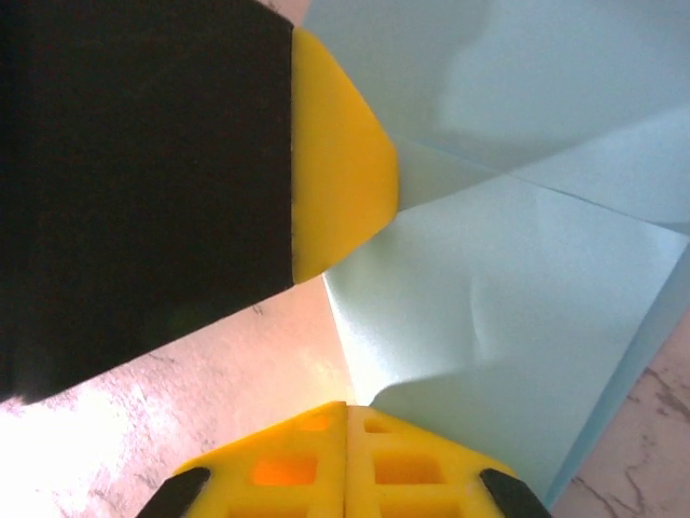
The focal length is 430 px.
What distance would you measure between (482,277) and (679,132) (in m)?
0.040

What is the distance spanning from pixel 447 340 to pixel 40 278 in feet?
0.228

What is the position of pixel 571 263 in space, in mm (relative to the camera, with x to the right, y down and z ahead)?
(41, 0, 76)

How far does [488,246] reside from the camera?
83mm

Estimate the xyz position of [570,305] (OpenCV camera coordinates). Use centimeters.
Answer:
(4.1, 0.8, 7.6)

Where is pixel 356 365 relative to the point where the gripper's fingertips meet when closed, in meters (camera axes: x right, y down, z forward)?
(0.002, -0.013, 0.004)

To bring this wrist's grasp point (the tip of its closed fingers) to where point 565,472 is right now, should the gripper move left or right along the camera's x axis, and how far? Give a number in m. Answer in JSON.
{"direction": "right", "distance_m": 0.039}

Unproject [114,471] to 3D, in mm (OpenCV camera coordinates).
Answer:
(-77, 70, 141)

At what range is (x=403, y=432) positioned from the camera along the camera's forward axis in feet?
0.250

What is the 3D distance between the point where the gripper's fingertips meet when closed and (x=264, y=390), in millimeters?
27

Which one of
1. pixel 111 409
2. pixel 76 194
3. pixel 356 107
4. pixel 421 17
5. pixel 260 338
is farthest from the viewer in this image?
pixel 111 409

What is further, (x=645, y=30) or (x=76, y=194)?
(x=645, y=30)

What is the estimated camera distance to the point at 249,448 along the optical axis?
2.77 inches

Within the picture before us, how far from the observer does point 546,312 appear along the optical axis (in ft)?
0.255

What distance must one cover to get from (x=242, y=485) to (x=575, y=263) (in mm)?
66

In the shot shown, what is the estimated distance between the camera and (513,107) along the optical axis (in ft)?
0.265

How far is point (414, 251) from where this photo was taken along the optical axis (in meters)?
0.091

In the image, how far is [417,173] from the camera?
90 millimetres

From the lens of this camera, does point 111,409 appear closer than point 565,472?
No

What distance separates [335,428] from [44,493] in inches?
6.06

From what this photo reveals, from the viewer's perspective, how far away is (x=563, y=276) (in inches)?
3.01

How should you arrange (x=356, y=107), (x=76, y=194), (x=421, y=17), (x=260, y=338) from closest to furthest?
(x=76, y=194), (x=356, y=107), (x=421, y=17), (x=260, y=338)

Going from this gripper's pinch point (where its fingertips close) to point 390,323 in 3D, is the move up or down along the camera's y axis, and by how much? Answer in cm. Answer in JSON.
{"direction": "up", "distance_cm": 2.3}

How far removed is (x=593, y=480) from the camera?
2.89 inches

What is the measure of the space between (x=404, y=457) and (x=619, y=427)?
0.122 feet
